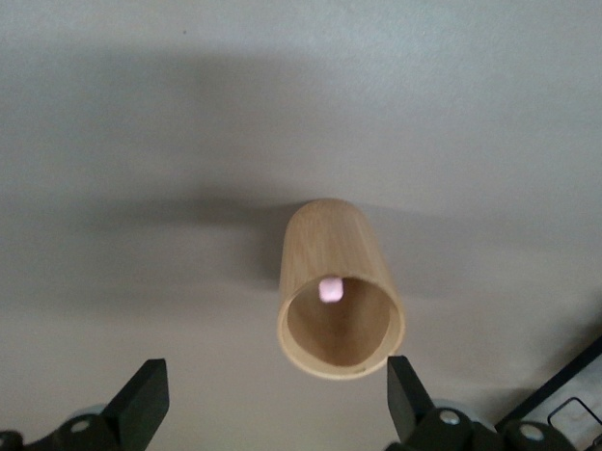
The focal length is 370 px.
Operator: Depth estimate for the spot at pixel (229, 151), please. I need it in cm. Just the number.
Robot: 30.7
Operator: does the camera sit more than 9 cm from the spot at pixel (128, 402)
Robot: Yep.
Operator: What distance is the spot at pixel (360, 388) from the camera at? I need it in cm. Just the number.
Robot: 42.1
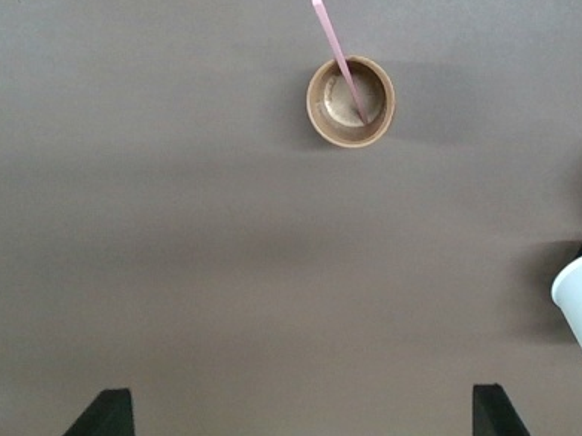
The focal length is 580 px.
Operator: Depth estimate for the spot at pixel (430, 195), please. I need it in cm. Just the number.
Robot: 64.3
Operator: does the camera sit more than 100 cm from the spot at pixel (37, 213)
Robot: Nope.
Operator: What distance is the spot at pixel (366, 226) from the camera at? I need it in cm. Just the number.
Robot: 66.3
